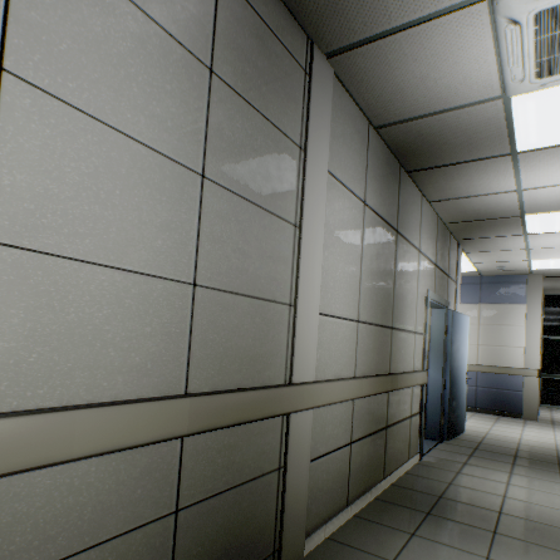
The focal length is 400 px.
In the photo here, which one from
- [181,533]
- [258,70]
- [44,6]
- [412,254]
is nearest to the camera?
[44,6]

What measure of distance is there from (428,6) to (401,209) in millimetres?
2171

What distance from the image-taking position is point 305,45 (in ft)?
8.76

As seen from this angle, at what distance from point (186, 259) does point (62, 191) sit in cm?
56

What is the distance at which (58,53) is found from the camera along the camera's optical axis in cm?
131

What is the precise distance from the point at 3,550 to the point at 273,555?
161 cm

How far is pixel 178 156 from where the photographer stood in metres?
1.72

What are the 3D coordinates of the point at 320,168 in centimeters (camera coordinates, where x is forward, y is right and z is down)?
(276, 26, -72)

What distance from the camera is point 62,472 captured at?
1.22 meters

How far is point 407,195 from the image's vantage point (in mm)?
4594

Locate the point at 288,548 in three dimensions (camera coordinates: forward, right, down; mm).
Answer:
(2295, 48, 1639)

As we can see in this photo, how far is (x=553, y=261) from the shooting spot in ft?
26.6

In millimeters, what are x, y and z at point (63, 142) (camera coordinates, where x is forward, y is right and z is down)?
(1301, -688, -427)

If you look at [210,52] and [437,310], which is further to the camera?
[437,310]

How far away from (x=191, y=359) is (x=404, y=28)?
2317mm

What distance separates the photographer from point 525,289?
9.44 m

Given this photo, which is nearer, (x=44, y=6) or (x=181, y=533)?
(x=44, y=6)

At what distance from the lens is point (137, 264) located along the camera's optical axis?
151 centimetres

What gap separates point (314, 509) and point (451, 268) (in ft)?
16.9

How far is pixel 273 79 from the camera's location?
2345 mm

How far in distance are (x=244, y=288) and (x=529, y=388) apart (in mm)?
9339

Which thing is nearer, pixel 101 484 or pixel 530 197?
pixel 101 484

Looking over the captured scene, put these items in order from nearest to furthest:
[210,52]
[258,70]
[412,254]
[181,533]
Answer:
1. [181,533]
2. [210,52]
3. [258,70]
4. [412,254]
